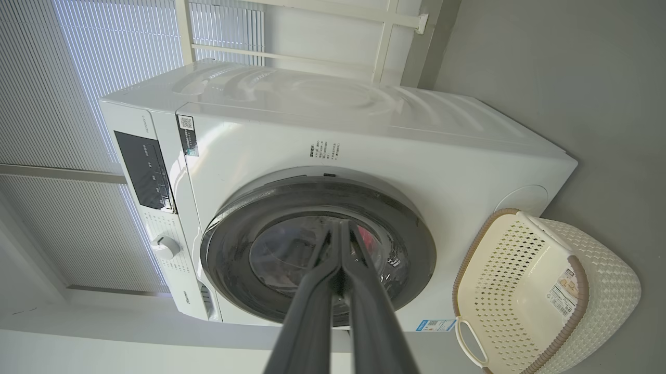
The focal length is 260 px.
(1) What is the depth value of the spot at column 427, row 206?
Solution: 482 mm
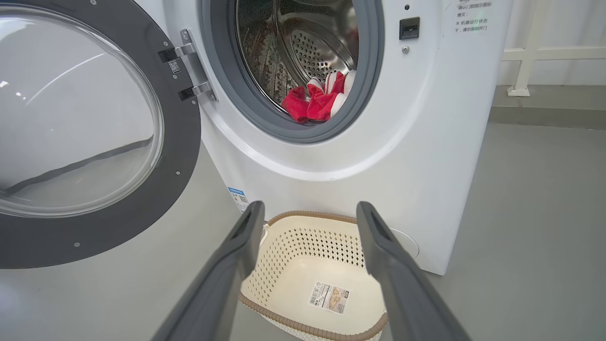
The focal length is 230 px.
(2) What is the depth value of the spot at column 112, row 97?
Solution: 386 mm
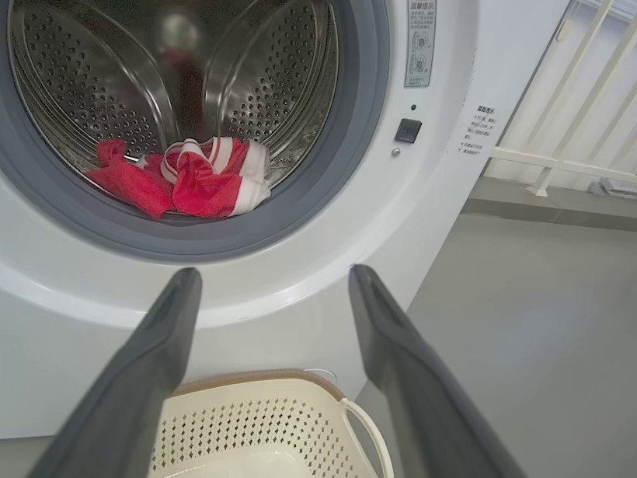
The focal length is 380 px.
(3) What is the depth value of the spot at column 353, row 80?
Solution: 323 mm
